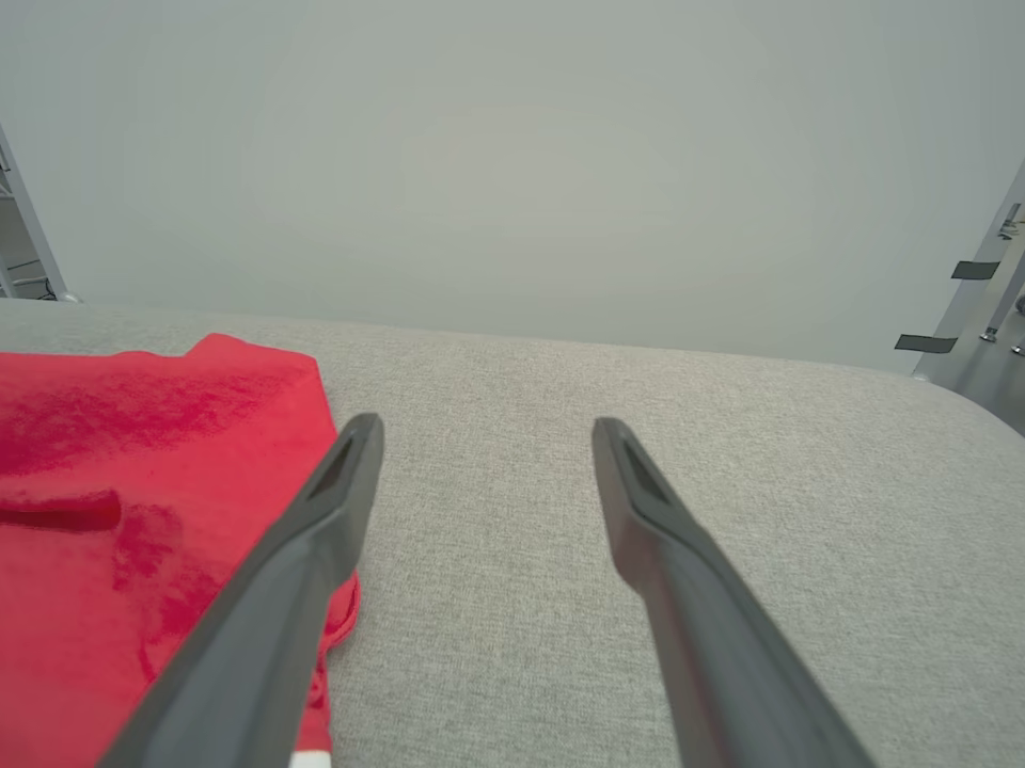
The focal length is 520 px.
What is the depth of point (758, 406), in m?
0.353
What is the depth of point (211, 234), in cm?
69.0
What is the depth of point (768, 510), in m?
0.267
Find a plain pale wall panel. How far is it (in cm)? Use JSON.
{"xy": [481, 160], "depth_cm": 58.2}
